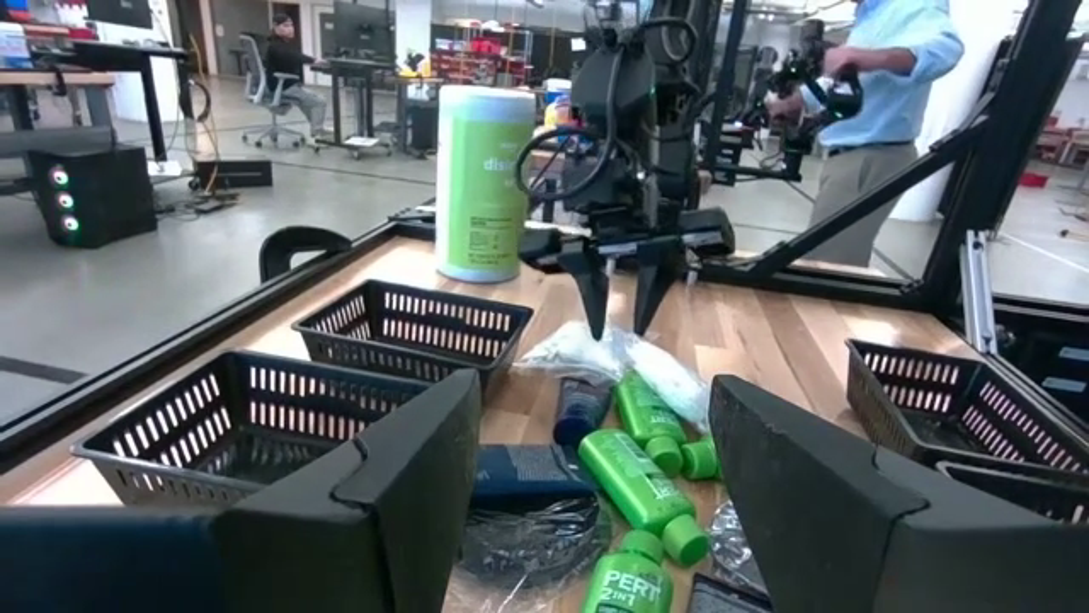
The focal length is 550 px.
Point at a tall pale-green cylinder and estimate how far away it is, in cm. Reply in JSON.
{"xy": [485, 113], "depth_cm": 59.0}
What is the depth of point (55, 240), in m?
2.96
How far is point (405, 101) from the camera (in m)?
4.73
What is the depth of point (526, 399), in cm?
44.4
